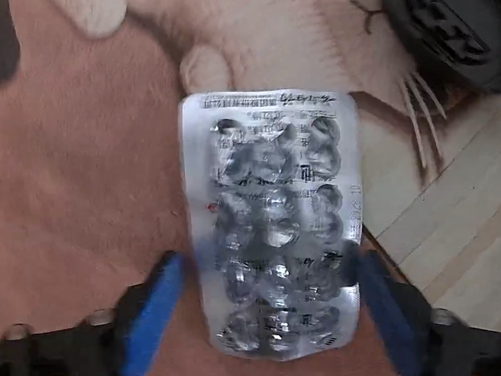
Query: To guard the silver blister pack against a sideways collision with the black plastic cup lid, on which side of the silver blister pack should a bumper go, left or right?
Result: right
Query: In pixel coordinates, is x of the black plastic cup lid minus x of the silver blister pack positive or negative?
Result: positive
